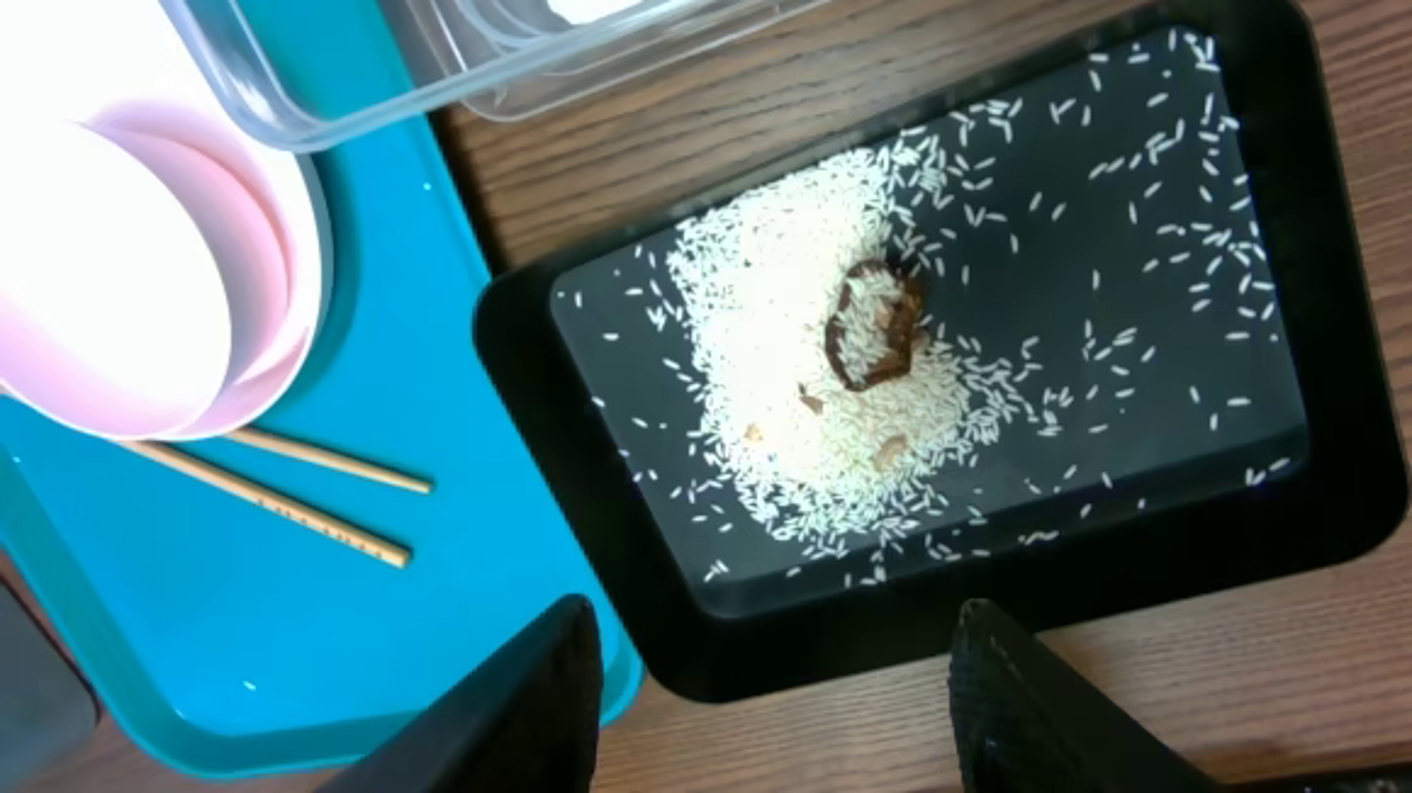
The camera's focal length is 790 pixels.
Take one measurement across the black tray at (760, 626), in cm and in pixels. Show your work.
Real size ≈ 27.5 cm
Edges: (589, 554), (1354, 238)
Apparent size = √((1354 − 589)² + (554 − 238)²) = 828 px
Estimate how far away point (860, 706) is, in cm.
35.3
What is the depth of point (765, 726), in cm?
36.5
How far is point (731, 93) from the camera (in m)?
0.275
